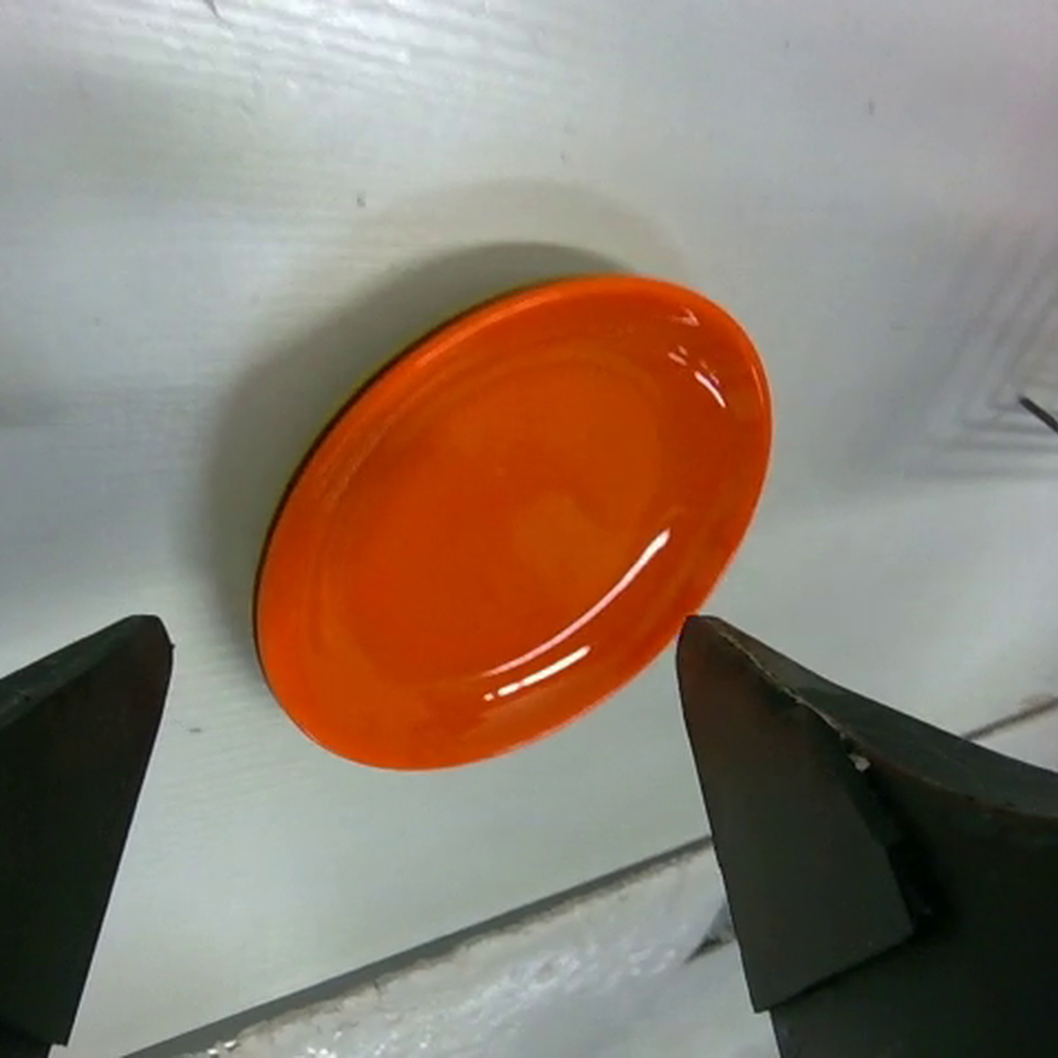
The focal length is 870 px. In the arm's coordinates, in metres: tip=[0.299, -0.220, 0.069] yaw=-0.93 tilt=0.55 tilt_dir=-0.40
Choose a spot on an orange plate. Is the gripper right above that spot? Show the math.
Orange plate: at (512, 519)
Going straight down, the gripper lands at: (312, 495)
Gap right in the image ≈ 0.057 m
Gap up in the image ≈ -0.031 m
Image right, in the arm's axes = (cos(yaw), sin(yaw)) = (cos(-0.93), sin(-0.93)) = (0.598, -0.802)
Image up, in the arm's axes = (-sin(yaw), cos(yaw)) = (0.802, 0.598)
Move = gap right × image right + gap up × image up = 0.057 × (0.598, -0.802) + (-0.031) × (0.802, 0.598) = (0.009, -0.064) m
New position = tip + move = (0.299, -0.220) + (0.009, -0.064) = (0.308, -0.284) m
Length of the move = √(0.009² + (-0.064)²) = 0.065 m
Lined up (within 0.02 m)? 0.065 ≥ 0.02, so no
